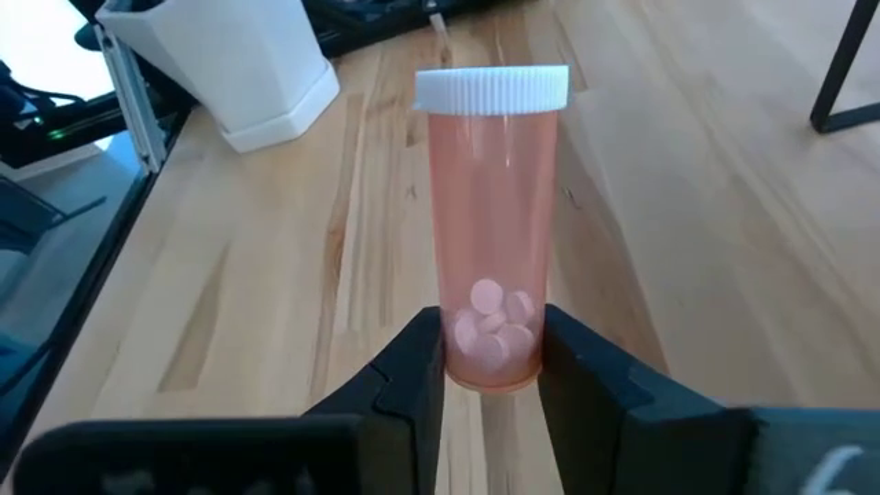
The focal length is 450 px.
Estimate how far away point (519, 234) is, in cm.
8.2
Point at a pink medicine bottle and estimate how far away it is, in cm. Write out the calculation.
Pixel: (491, 234)
Opposite edges: (492, 68), (492, 392)
Apparent size = 392 − 68 = 324 px
Real size ≈ 6.2 cm
Distance from the camera = focal length × real size ÷ apparent size = 450 × 6.2 ÷ 324 = 8.6 cm
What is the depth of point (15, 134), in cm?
55.3
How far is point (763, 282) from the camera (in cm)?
21.0
